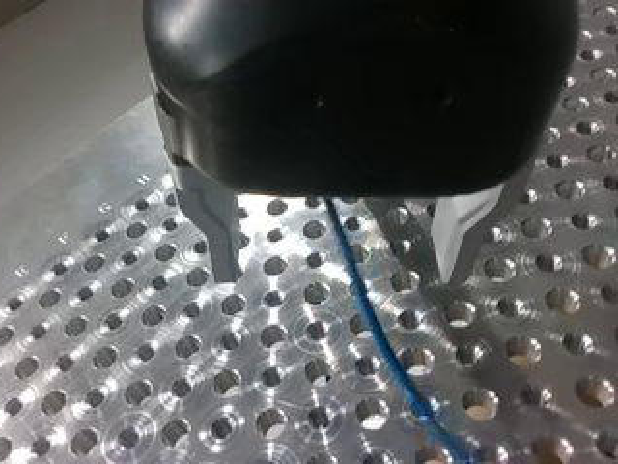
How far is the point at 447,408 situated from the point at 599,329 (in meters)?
0.05

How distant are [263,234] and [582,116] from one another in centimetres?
12.2

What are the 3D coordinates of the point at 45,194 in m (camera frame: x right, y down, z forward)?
(-0.116, -0.016, 0.256)

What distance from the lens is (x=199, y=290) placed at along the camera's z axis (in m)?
0.20

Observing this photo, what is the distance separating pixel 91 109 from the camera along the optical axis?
1.63 m

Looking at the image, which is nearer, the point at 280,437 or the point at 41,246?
the point at 280,437

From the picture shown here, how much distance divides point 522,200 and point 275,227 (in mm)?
85

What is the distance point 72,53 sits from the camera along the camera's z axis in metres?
1.88

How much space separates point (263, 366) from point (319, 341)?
1.9 cm

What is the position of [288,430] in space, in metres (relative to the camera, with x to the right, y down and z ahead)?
(-0.006, 0.055, 0.160)

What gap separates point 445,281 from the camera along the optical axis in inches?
7.01

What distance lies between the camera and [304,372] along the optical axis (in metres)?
0.17

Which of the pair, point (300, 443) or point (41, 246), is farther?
point (41, 246)

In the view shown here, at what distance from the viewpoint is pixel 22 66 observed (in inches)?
74.50

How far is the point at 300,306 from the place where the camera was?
18.7 centimetres

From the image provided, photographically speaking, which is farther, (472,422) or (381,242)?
(381,242)

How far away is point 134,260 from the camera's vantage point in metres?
0.22

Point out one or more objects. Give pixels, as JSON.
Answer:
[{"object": "blue cable", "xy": [371, 323]}]
